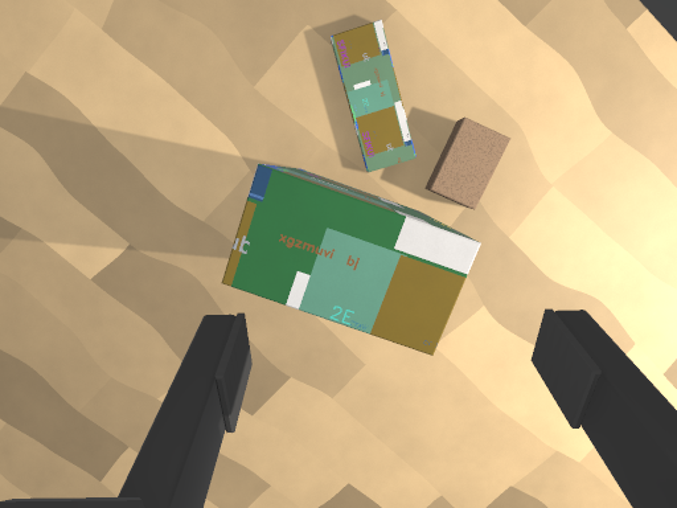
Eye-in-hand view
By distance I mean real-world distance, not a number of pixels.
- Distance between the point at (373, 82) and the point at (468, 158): 3.6 in
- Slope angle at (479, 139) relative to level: 0 degrees
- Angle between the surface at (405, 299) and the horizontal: 0 degrees
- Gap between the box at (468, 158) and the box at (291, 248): 0.7 in
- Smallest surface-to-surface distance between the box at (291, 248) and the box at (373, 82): 0.6 in
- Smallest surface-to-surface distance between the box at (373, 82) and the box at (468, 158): 0.7 in
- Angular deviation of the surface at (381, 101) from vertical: 90 degrees
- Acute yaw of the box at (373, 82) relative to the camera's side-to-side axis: 74 degrees
